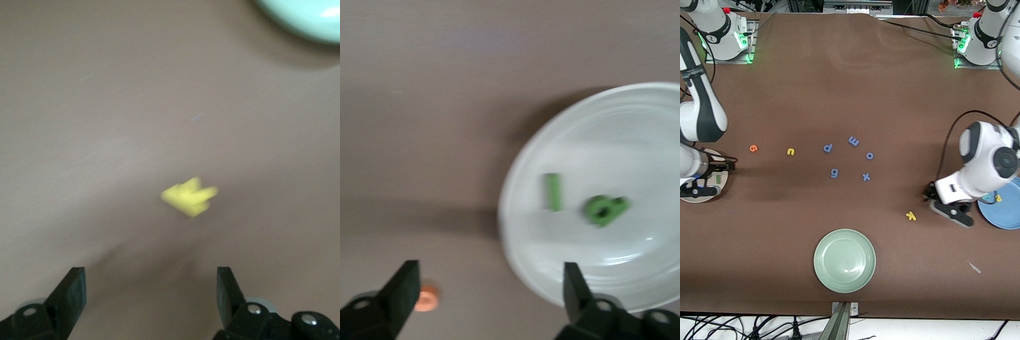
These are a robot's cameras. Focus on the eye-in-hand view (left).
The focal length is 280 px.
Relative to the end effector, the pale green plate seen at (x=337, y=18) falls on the right.
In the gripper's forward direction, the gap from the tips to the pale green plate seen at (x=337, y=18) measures 10.8 cm.
